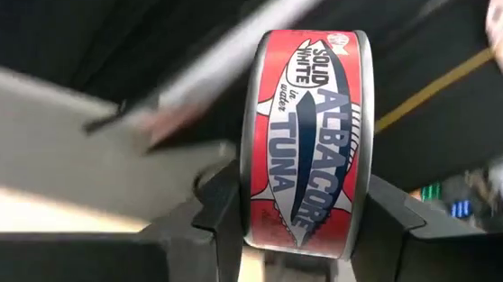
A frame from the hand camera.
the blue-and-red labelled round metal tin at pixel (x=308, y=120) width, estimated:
3 cm.
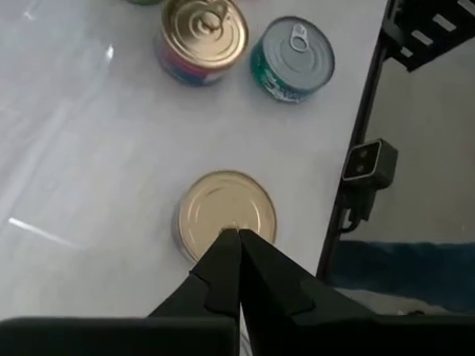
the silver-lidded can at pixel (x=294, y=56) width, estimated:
8 cm.
